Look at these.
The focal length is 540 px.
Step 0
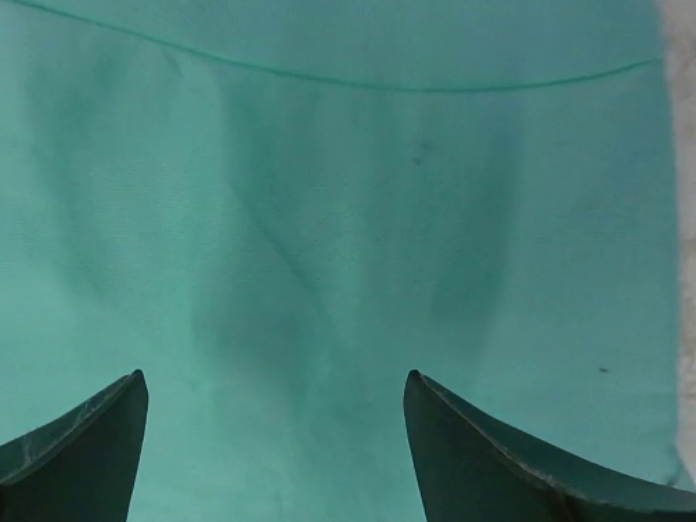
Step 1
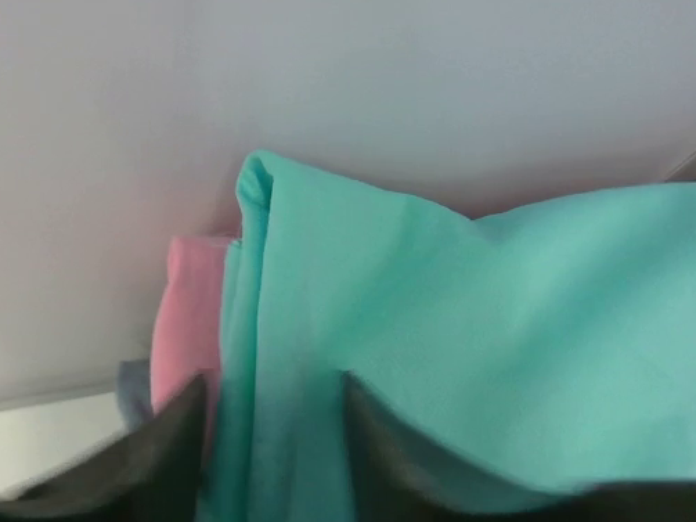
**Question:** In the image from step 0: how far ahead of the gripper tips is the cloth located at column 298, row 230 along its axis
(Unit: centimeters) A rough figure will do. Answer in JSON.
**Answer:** {"estimate_cm": 5}

